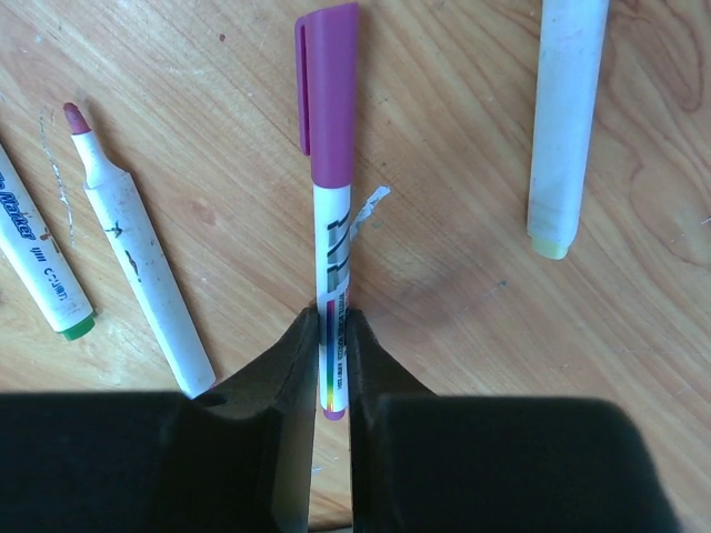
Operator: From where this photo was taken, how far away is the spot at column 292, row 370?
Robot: 91 mm
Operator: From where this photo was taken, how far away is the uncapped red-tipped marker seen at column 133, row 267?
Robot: 129 mm
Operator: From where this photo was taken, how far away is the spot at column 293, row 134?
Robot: 115 mm
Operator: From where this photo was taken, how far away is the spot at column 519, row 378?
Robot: 164 mm
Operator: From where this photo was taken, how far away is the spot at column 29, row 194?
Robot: 128 mm
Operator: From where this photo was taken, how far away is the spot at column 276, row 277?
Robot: 143 mm
